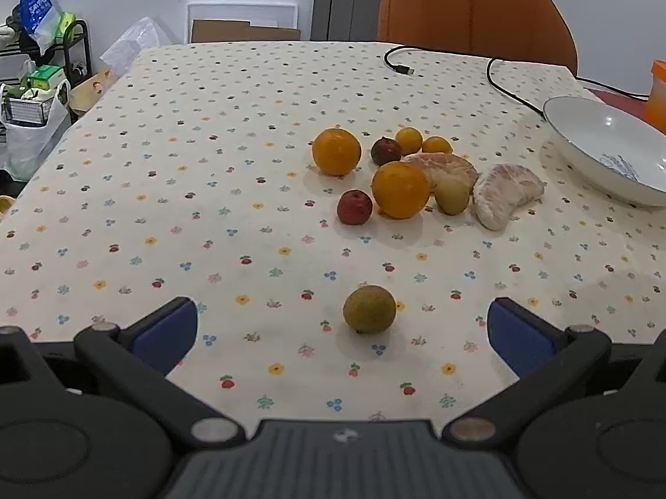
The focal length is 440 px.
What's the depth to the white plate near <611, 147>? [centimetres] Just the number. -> 45.8
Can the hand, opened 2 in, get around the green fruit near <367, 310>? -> yes
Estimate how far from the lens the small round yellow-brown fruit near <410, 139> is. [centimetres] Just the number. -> 37.9
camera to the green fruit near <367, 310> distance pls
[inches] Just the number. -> 8.8
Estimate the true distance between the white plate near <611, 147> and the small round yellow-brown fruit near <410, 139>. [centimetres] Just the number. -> 27.4
